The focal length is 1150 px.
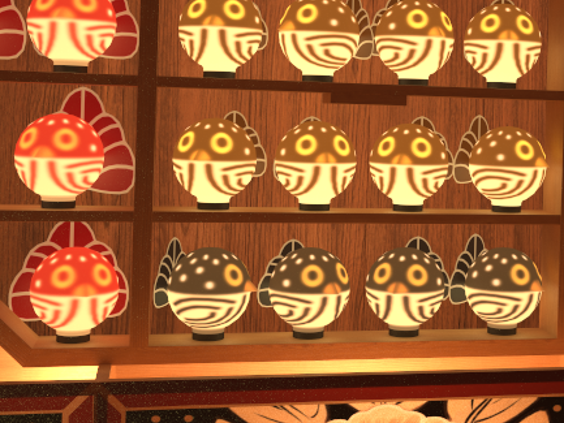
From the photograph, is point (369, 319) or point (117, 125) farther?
point (369, 319)

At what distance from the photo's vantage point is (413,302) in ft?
6.48

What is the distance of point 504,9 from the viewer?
1.97 metres

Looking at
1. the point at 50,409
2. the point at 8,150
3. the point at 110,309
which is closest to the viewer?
the point at 50,409

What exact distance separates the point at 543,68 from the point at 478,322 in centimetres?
61

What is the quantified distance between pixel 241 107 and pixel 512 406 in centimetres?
98

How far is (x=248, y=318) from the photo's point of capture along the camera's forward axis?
260 centimetres

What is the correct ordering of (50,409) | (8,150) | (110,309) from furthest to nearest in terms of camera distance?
1. (8,150)
2. (110,309)
3. (50,409)

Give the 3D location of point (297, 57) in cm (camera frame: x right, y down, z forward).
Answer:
(3, -26, 195)

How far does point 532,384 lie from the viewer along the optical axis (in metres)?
1.89

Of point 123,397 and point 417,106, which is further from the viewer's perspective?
point 417,106

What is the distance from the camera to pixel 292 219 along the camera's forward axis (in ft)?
6.41

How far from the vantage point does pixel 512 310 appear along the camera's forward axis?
200 centimetres

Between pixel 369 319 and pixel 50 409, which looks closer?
pixel 50 409

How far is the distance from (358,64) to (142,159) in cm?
80

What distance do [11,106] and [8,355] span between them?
1.99 feet

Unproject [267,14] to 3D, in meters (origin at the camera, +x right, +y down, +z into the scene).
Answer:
(-0.03, -0.43, 2.54)

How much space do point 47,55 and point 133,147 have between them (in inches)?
24.6

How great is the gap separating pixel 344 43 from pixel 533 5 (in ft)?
2.74

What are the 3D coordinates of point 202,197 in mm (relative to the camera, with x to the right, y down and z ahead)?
(-130, -25, 1970)

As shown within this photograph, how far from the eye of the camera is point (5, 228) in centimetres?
253

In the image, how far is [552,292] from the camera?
204 cm

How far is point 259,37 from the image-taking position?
6.40ft
